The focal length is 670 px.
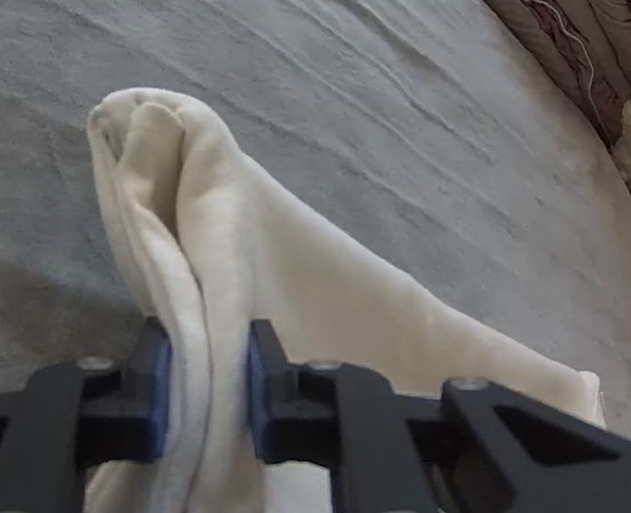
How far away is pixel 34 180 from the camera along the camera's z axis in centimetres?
19.7

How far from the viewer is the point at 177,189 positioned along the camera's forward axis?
0.17 meters

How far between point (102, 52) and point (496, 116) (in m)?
0.42

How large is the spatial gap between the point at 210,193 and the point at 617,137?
939mm

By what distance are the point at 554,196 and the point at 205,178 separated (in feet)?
1.66

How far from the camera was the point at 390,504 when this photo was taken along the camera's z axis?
0.235ft

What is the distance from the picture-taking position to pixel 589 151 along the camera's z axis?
0.80 metres

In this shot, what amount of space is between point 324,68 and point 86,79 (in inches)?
7.16

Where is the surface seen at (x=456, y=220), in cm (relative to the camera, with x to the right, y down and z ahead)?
(9.0, -2.1, 42.1)

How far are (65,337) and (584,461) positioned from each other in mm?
145

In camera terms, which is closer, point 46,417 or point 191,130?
point 46,417

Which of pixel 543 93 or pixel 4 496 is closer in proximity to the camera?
pixel 4 496

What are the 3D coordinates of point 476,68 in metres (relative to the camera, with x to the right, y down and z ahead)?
(0.157, -0.175, 0.615)

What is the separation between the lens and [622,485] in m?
0.07

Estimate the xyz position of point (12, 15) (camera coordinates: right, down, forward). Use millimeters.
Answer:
(-111, -88, 220)

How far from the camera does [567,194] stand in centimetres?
63.9

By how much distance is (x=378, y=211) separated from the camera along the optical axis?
34.8 cm

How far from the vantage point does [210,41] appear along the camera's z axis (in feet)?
1.01

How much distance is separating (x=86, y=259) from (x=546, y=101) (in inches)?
27.04

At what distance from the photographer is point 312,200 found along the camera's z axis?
30.7 centimetres

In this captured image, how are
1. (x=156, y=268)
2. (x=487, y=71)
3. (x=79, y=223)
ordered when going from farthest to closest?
1. (x=487, y=71)
2. (x=79, y=223)
3. (x=156, y=268)

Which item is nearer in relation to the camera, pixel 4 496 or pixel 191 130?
pixel 4 496

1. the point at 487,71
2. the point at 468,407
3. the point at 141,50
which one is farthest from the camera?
the point at 487,71
